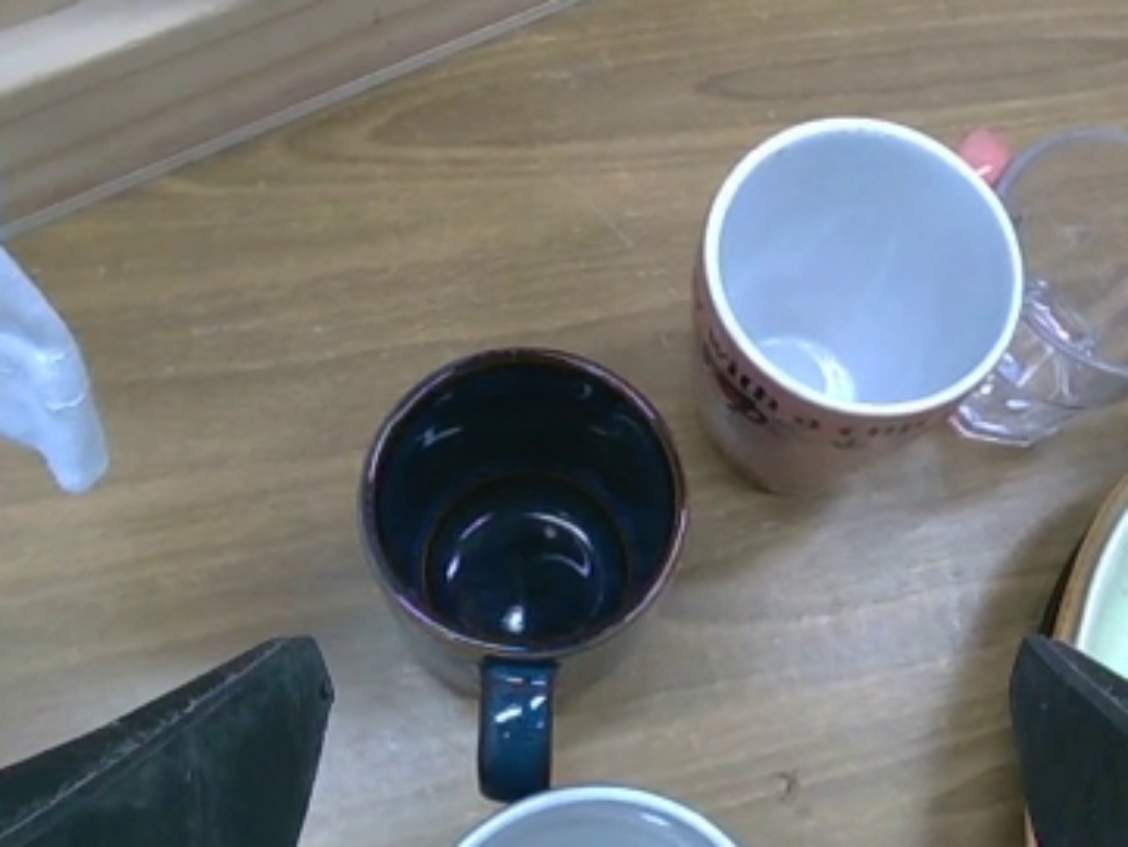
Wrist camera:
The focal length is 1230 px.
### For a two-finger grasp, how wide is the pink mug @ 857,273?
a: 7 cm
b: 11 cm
a

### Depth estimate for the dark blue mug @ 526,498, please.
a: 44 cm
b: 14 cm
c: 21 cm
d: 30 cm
d

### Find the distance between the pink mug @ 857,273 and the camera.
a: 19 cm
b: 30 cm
b

